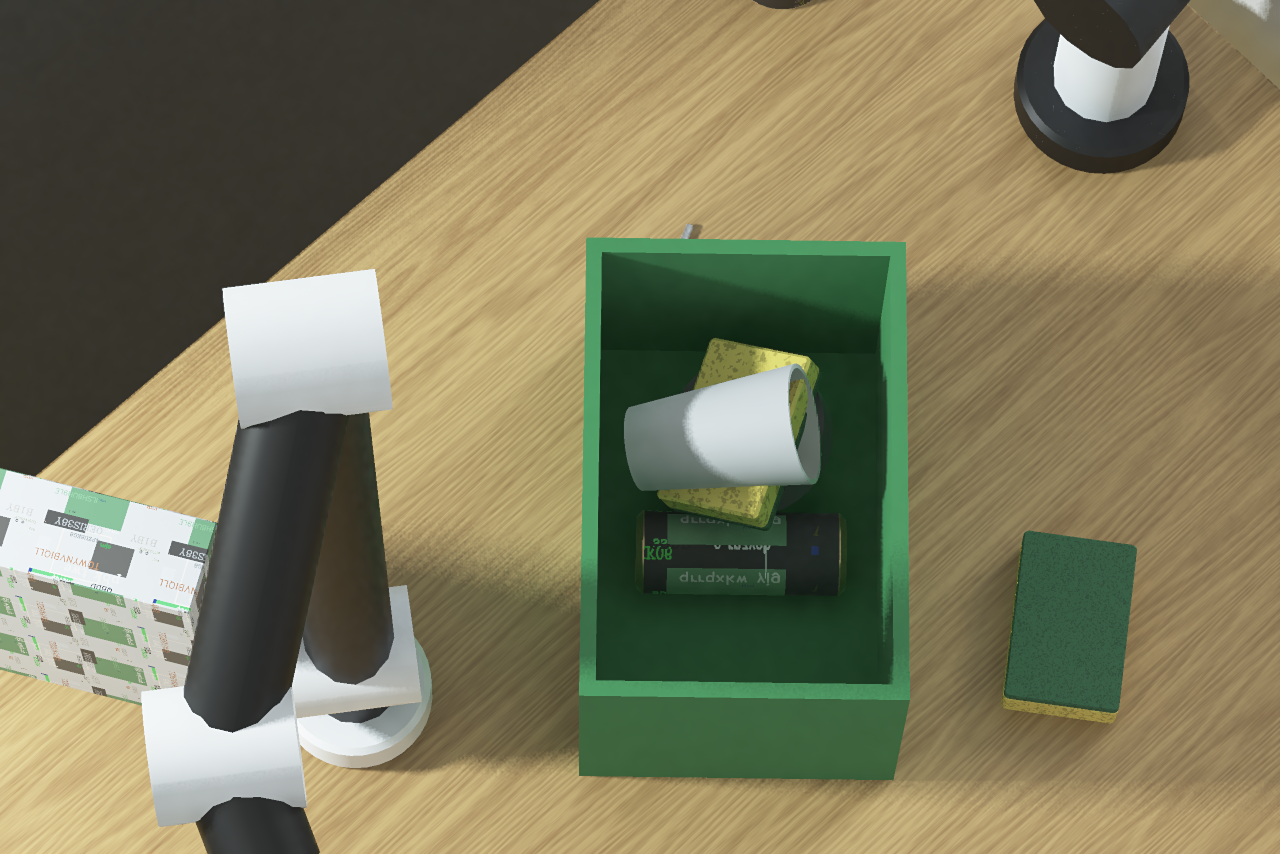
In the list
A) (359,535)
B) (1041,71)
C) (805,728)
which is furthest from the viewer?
(1041,71)

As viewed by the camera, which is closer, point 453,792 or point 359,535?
point 359,535

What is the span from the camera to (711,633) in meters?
3.192

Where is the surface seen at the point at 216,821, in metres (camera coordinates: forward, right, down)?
(2.639, -0.225, 0.210)

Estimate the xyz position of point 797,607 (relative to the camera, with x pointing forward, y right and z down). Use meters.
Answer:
(3.199, 0.101, 0.116)

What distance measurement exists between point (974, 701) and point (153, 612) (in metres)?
0.549

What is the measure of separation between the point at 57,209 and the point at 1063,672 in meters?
0.990

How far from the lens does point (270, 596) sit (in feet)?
8.539

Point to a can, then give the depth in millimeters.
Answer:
[741,555], 3157 millimeters

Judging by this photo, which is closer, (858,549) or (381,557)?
(381,557)

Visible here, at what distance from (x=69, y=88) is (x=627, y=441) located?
2.286 ft

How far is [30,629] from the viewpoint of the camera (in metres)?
3.078

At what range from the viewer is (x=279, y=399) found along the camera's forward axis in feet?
8.385

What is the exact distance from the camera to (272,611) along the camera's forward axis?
2.606 m

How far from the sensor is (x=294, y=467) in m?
2.577

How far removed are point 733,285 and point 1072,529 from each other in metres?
0.280

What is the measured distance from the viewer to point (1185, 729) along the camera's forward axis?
3.176 meters

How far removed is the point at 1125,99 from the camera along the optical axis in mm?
3258
